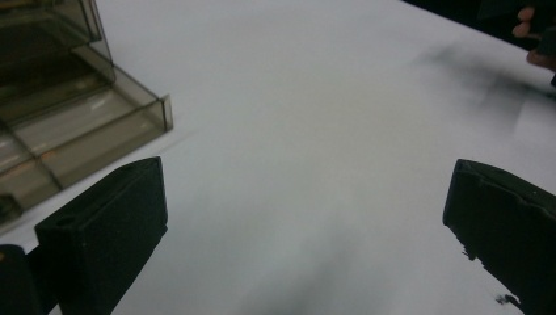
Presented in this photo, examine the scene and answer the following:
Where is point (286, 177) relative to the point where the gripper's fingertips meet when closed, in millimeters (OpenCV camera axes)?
(-4, 7, 88)

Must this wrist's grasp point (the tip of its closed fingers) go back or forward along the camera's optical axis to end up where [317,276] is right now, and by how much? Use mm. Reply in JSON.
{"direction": "forward", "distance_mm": 44}

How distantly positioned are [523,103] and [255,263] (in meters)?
0.378

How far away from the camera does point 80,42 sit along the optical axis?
20.1cm

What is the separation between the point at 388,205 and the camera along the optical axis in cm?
20.0

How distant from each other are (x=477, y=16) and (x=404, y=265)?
322 millimetres

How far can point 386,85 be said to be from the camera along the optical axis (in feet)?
1.020

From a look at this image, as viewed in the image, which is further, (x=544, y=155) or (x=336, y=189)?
(x=544, y=155)

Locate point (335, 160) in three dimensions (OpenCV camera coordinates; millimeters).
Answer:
(44, 2, 221)

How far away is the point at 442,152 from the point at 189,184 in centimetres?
21.4

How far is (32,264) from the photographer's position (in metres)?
0.054

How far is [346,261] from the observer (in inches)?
6.55

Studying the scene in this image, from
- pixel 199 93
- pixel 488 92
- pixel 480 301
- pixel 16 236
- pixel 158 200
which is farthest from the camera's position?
pixel 488 92

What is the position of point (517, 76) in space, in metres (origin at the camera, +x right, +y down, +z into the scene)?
(0.326, -0.110, 0.385)

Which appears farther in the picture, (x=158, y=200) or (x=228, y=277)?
(x=228, y=277)

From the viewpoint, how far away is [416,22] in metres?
0.462

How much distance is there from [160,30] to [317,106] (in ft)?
0.635

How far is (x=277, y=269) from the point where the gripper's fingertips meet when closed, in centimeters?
7.0

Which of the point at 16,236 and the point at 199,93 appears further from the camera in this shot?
the point at 199,93

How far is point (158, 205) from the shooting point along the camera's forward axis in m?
0.082

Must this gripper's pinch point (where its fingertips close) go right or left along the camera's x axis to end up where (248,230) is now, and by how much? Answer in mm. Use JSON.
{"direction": "left", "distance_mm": 27}

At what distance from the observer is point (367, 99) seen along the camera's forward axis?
0.939 feet

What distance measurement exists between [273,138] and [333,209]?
0.073m

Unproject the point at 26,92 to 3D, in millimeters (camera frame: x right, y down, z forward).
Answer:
(-186, -48, 209)

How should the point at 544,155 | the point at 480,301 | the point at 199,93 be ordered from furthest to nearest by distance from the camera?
the point at 544,155, the point at 199,93, the point at 480,301

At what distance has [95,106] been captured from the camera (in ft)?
0.702

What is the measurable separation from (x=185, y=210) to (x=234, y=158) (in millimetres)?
52
